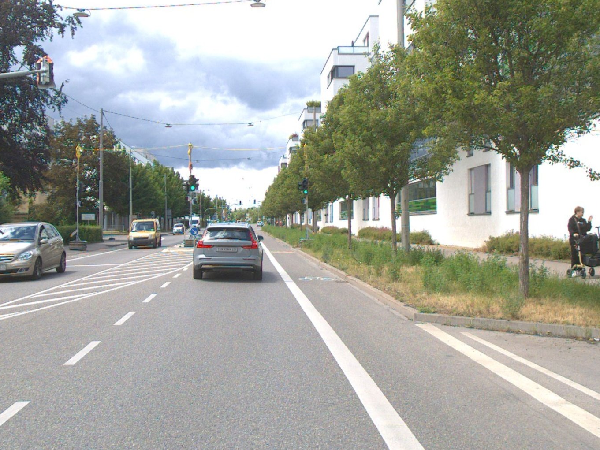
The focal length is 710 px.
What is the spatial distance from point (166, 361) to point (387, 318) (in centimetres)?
469

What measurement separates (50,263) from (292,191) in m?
30.3

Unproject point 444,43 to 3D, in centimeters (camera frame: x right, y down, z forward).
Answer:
(243, -291, 1210)

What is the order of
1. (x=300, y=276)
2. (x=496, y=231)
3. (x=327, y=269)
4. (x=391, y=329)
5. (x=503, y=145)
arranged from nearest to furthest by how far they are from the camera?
1. (x=391, y=329)
2. (x=503, y=145)
3. (x=300, y=276)
4. (x=327, y=269)
5. (x=496, y=231)

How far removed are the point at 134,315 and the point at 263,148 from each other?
3197cm

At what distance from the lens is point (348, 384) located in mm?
6899

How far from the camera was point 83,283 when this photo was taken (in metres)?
17.6

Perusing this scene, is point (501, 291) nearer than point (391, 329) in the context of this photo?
No

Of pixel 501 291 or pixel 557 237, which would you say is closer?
pixel 501 291

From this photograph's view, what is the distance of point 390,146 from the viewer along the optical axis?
72.3 feet

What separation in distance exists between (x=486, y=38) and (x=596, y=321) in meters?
4.26

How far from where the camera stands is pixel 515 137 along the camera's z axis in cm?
1144

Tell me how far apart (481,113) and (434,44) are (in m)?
1.88

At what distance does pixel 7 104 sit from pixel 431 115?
126 ft

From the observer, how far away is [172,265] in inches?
961

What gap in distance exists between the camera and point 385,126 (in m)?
20.7

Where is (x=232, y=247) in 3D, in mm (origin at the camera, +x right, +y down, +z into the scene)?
(-1721, 549, 17948)

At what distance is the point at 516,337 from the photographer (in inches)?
387

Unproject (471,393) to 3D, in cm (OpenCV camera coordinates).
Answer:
(157, 148, 663)

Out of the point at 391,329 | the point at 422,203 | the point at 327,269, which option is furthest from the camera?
the point at 422,203

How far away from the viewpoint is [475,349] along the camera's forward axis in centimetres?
883

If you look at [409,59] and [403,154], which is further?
[403,154]

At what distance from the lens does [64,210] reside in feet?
200
